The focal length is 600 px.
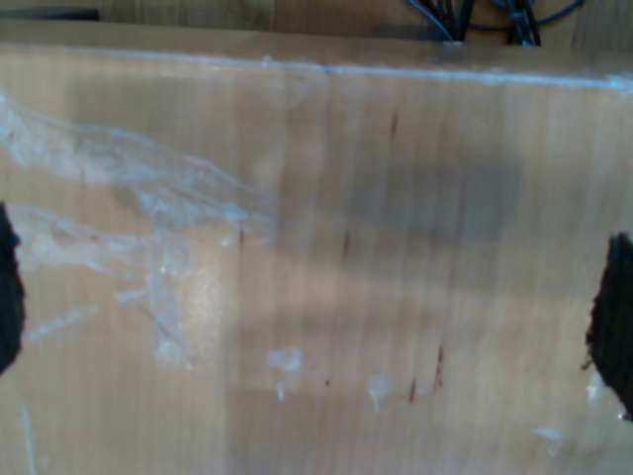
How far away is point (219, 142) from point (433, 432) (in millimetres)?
75

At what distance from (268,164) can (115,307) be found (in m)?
0.046

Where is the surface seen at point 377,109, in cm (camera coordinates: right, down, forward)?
(0.9, -2.2, 10.5)

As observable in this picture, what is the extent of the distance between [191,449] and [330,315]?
4.8cm

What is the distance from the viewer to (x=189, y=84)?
4.20 inches

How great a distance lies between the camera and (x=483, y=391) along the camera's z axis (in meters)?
0.124

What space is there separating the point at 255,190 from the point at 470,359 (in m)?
0.055

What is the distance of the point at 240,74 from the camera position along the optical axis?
0.105m

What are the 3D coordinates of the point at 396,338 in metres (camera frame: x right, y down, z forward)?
(0.015, 0.021, 0.122)

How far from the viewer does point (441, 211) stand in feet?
0.362

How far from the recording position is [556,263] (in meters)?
0.112

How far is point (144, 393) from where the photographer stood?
0.133 m

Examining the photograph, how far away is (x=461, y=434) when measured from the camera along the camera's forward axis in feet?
0.422

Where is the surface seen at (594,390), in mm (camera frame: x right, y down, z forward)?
(54, 31, 121)

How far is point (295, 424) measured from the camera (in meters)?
0.132

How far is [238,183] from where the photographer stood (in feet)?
0.370

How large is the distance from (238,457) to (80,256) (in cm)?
5.7

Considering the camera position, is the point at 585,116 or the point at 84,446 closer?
the point at 585,116

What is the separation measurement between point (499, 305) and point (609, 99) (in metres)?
0.042
